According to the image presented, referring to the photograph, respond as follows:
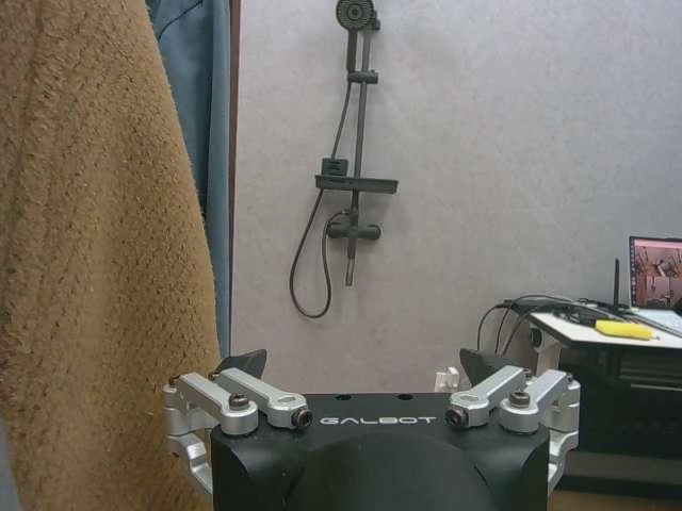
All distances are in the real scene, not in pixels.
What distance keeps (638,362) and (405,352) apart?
731 millimetres

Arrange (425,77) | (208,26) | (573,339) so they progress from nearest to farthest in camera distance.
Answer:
1. (208,26)
2. (573,339)
3. (425,77)

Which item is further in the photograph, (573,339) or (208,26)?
(573,339)

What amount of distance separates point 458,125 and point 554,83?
1.171 ft

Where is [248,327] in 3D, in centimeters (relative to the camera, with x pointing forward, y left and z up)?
(158.9, 35.6, -25.0)

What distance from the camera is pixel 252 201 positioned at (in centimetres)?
153.6

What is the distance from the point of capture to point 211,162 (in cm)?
31.5

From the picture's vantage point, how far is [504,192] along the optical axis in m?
1.50

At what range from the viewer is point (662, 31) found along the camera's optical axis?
4.644 feet

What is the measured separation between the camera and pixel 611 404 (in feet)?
4.40

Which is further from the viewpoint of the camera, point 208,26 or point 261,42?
point 261,42

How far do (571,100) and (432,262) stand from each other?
74.2 centimetres

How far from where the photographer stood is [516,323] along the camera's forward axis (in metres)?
1.50

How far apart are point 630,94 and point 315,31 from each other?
1.11 metres

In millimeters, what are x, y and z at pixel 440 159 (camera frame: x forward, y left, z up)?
(1494, -349, 365)

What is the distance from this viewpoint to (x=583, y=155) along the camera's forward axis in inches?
57.98

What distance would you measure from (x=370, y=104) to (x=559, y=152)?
2.271ft

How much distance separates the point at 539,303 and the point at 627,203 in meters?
0.56

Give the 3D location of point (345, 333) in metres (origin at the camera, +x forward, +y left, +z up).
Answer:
(1.579, -0.011, -0.272)

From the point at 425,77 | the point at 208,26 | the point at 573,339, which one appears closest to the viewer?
the point at 208,26

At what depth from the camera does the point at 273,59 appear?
147.8 cm

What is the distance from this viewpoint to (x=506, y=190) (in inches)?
58.94

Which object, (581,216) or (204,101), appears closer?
(204,101)
